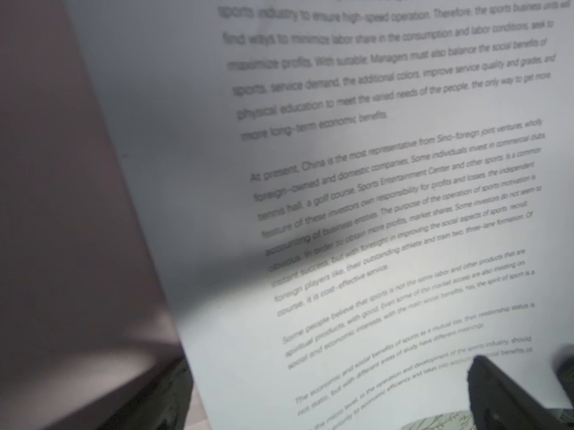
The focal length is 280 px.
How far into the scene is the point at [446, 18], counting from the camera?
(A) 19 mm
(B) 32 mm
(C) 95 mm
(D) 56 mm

(C) 95 mm

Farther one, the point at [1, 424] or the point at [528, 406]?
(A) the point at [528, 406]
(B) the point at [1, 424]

(B) the point at [1, 424]

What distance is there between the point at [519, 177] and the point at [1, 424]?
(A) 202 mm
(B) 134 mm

(A) 202 mm

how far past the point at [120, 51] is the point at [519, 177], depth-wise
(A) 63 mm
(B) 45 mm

(B) 45 mm

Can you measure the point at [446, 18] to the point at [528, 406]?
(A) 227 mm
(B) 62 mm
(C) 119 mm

(C) 119 mm

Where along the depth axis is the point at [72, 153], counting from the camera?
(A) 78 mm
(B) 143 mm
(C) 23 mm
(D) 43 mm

(A) 78 mm

